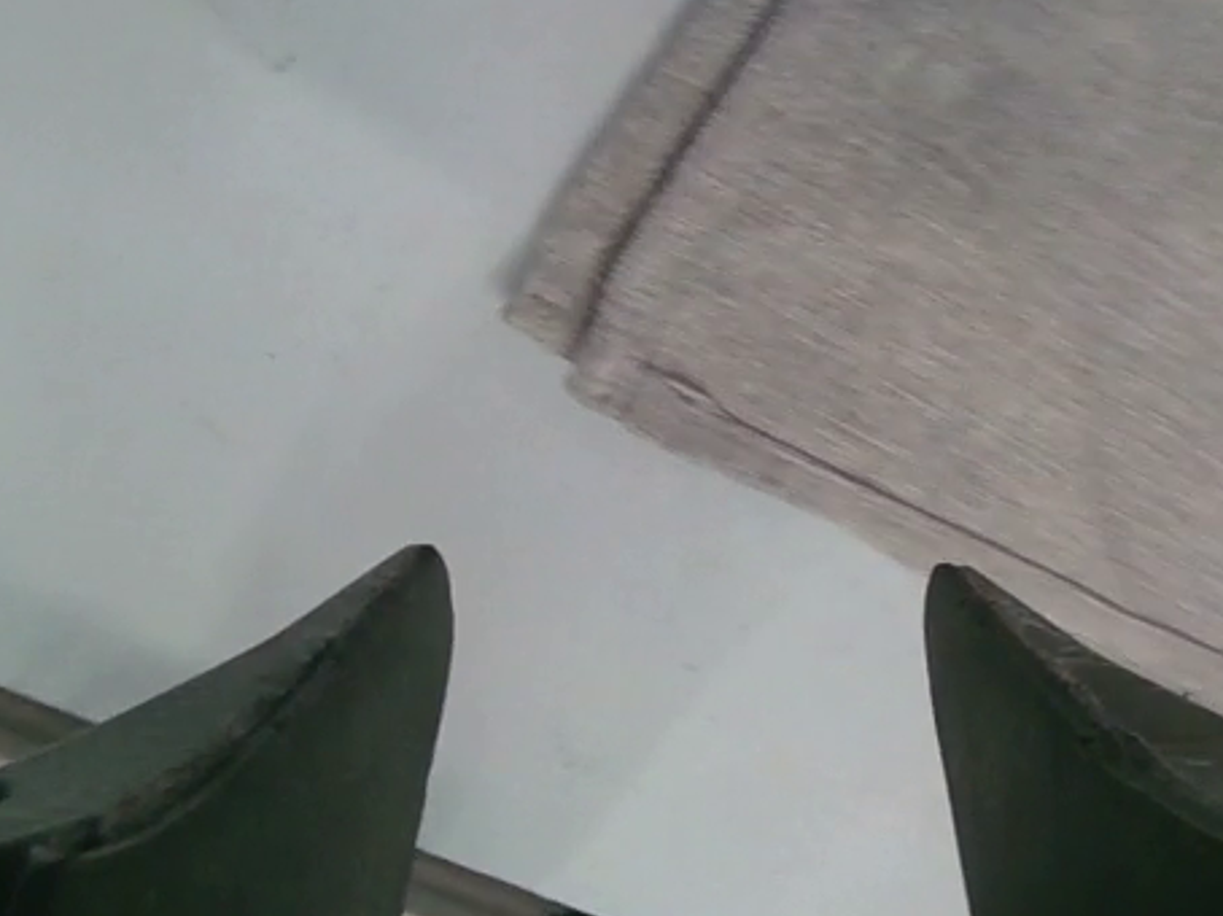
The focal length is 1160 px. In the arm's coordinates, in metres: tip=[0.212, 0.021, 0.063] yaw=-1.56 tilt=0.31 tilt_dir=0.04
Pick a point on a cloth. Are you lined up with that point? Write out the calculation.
Cloth: pixel (1186, 219)
Where the gripper would land: (684, 375)
Gap right in the picture ≈ 0.080 m
Gap up in the picture ≈ 0.028 m
Picture right, in the arm's axes = (cos(yaw), sin(yaw)) = (cos(-1.56), sin(-1.56)) = (0.011, -1.000)
Picture up, in the arm's axes = (-sin(yaw), cos(yaw)) = (1.000, 0.011)
Move = gap right × picture right + gap up × picture up = 0.080 × (0.011, -1.000) + 0.028 × (1.000, 0.011) = (0.029, -0.080) m
Target = tip + move = (0.212, 0.021) + (0.029, -0.080) = (0.241, -0.059) m
Distance to move = √(0.029² + (-0.080)²) = 0.085 m
Lined up (within 0.02 m)? 0.085 ≥ 0.02, so no
